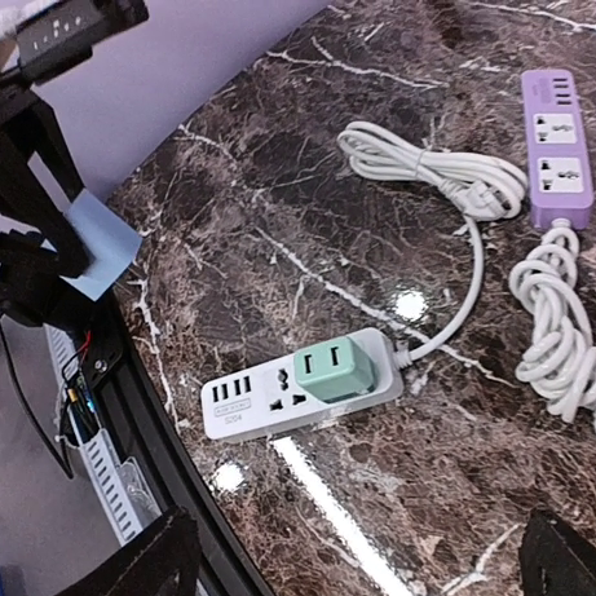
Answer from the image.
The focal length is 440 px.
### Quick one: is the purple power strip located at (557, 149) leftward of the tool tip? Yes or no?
no

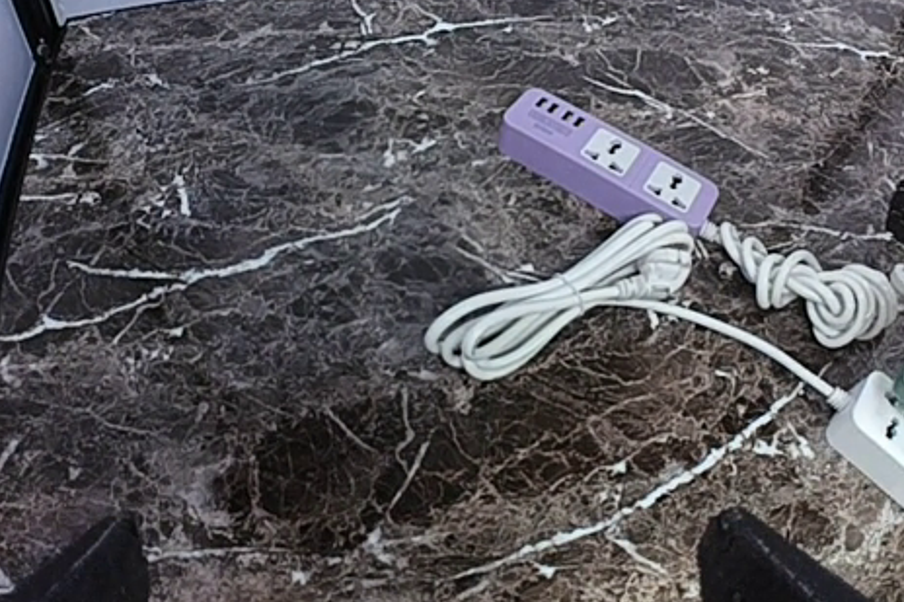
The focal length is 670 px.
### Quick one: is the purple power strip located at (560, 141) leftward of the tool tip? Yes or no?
no

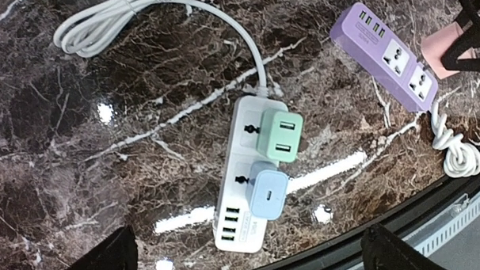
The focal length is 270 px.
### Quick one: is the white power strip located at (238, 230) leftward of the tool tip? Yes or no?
yes

